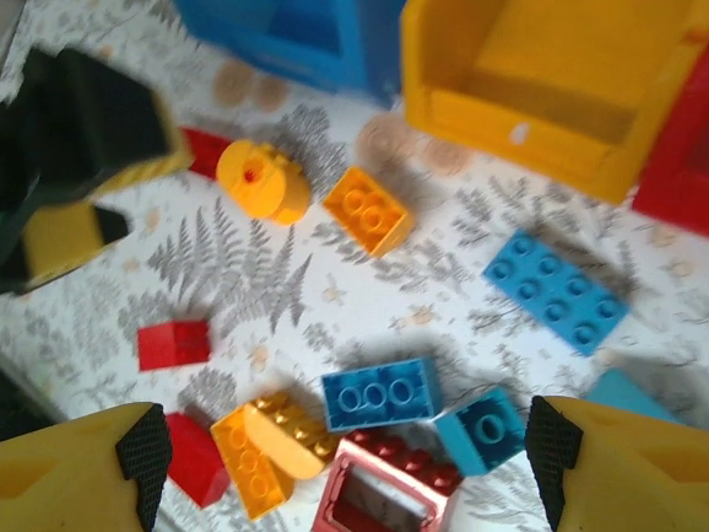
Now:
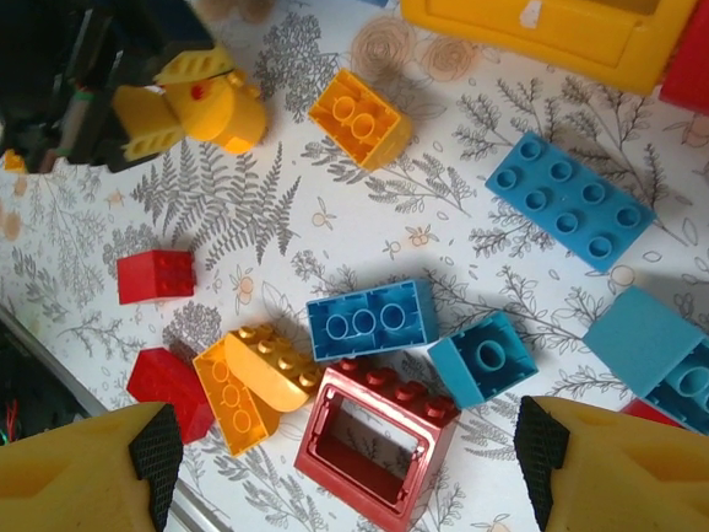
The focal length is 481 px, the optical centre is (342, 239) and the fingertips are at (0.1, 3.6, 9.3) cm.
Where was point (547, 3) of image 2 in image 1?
[533, 126]
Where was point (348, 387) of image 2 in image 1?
[362, 456]
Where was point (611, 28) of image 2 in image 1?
[586, 152]
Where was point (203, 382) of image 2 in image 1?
[220, 448]
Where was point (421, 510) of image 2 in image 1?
out of view
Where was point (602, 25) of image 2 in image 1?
[579, 149]
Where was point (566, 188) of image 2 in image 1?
[552, 282]
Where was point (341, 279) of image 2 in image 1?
[351, 351]
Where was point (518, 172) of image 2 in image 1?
[511, 265]
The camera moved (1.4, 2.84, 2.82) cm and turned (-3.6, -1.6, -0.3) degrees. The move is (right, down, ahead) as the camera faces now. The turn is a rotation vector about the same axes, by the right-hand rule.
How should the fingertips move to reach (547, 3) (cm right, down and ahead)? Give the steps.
In image 1: (533, 126)
Lens distortion: small
Without the rotation = (533, 126) rotated by (3.6, 1.6, 0.3) degrees = (553, 93)
Parallax in y = 93 - 3 = 90 px
Pixels from centre = 93 - 239 = -146 px
Depth = (focal length * move down - pixels from centre * move ahead) / parallax = (481 * 2.84 - (-146) * 2.82) / 90 = (1366.04 - (-411.72)) / 90 = 1777.76 / 90 = 19.8 cm
Right of the camera ≈ 8.6 cm
Down from the camera ≈ -9.8 cm
From the fingertips = (right, down, depth) - fingertips = (8.6, -9.8, 19.8) - (0.1, 3.6, 9.3) = (8.5, -13.4, 10.5) cm
Between the fingers? no
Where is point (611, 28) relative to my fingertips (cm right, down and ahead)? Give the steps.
In image 1: (586, 152)
Lens distortion: small
Without the rotation = (586, 152) rotated by (3.6, 1.6, 0.3) degrees = (607, 120)
Parallax in y = 120 - 28 = 92 px
Pixels from centre = 120 - 239 = -119 px
Depth = (focal length * move down - pixels from centre * move ahead) / parallax = (481 * 2.84 - (-119) * 2.82) / 92 = (1366.04 - (-335.58)) / 92 = 1701.62 / 92 = 18.5 cm
Right of the camera ≈ 10.5 cm
Down from the camera ≈ -8.2 cm
From the fingertips = (right, down, depth) - fingertips = (10.5, -8.2, 18.5) - (0.1, 3.6, 9.3) = (10.4, -11.8, 9.2) cm
Between the fingers? no
